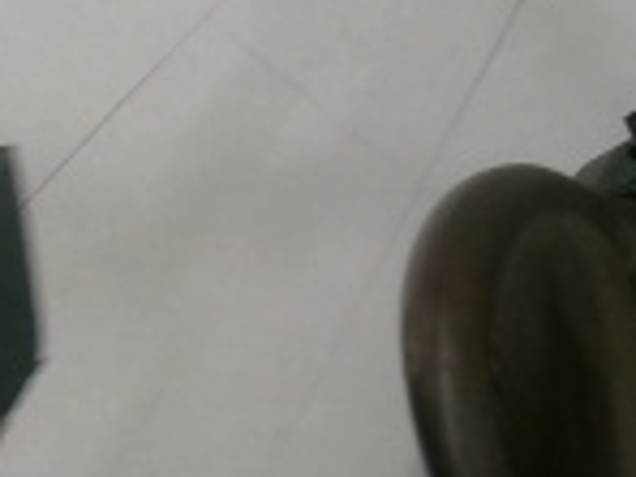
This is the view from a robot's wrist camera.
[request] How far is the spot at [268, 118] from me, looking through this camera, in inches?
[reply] 12
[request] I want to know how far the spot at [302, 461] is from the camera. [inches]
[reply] 10
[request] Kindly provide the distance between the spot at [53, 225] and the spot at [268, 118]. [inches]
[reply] 3
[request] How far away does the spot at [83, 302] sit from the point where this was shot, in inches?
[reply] 10
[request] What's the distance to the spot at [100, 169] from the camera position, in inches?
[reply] 10
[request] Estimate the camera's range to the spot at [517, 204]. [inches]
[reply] 4
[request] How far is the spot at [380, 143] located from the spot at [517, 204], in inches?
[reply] 9
